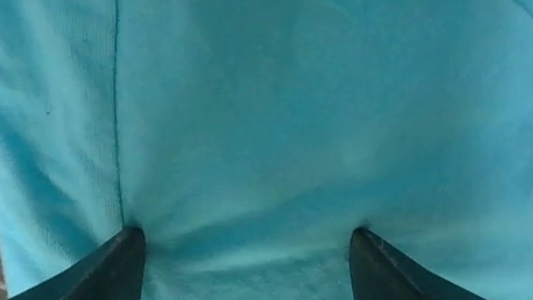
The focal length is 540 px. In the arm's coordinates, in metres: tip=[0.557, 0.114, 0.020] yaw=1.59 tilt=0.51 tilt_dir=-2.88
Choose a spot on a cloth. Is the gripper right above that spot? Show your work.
Cloth: at (250, 49)
Where the gripper would land: (245, 237)
Gap right in the image ≈ 0.002 m
Gap up in the image ≈ 0.052 m
Image right, in the arm's axes = (cos(yaw), sin(yaw)) = (cos(1.59), sin(1.59)) = (-0.019, 1.000)
Image up, in the arm's axes = (-sin(yaw), cos(yaw)) = (-1.000, -0.019)
Move = gap right × image right + gap up × image up = 0.002 × (-0.019, 1.000) + 0.052 × (-1.000, -0.019) = (-0.052, 0.001) m
Target = tip + move = (0.557, 0.114) + (-0.052, 0.001) = (0.505, 0.115) m
Distance to move = √((-0.052)² + 0.001²) = 0.052 m
Lined up (within 0.02 m)? 0.052 ≥ 0.02, so no
